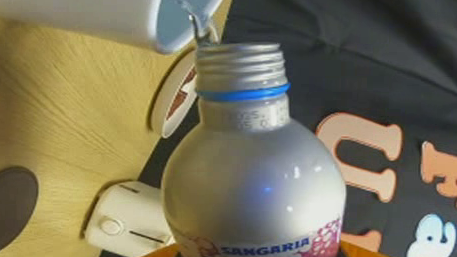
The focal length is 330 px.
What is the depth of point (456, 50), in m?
0.839
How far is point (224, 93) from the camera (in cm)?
9.7
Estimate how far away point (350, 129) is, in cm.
94.4
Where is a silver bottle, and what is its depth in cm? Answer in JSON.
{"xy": [251, 182], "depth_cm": 9.5}
